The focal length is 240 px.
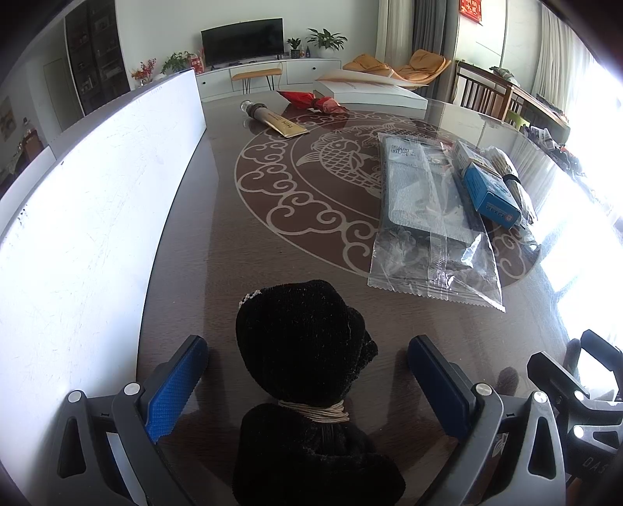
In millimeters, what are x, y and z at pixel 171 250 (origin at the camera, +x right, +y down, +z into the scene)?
(-95, -14, 153)

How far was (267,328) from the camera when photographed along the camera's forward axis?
0.278ft

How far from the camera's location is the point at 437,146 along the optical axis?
0.224 m

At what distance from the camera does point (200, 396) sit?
9.9cm

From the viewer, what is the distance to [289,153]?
0.738ft

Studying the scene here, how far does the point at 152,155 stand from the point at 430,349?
220mm

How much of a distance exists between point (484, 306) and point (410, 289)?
5.7 centimetres

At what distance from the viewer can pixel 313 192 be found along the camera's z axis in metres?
0.184

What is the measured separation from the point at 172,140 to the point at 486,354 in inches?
11.72

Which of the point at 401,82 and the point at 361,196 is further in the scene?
the point at 401,82

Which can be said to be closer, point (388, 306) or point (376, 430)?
point (376, 430)

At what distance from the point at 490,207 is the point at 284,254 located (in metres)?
0.164

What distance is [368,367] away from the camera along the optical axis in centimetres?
10.8

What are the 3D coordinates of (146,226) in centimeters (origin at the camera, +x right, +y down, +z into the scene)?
(-11.1, -3.1, 14.0)

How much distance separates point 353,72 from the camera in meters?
0.347

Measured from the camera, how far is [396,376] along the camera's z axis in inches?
4.11

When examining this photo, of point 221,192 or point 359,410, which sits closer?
point 359,410

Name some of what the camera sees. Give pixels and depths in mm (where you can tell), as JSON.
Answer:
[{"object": "white board", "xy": [89, 202]}, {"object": "gold tube", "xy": [278, 122], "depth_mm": 257}, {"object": "desk", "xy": [249, 249], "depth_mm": 152}]
